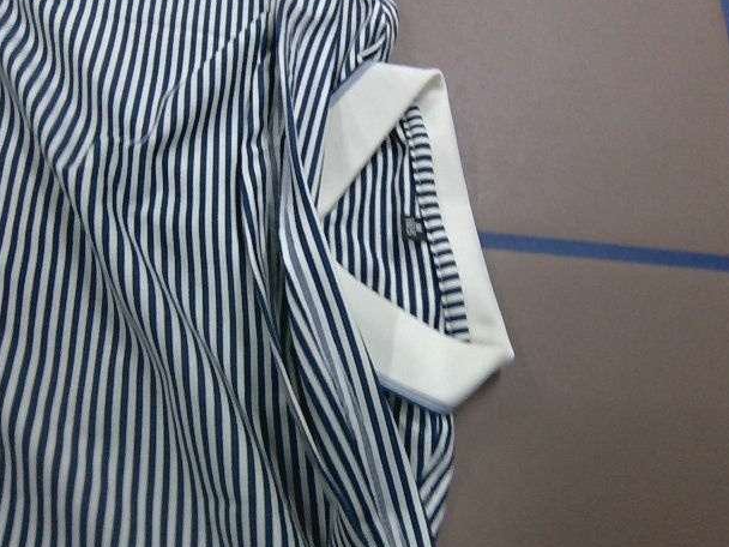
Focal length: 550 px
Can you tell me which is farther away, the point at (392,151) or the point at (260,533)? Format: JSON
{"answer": "point at (392,151)"}

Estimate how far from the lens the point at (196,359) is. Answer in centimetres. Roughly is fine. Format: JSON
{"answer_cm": 24}

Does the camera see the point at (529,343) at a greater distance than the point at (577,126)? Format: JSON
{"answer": false}

